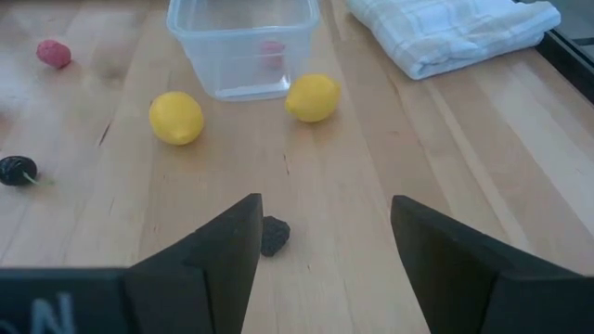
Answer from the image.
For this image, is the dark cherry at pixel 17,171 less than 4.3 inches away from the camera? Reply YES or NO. NO
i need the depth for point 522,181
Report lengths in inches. approximately 9.7 inches
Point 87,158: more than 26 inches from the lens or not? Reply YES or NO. NO
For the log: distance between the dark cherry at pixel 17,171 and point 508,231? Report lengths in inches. approximately 14.9 inches
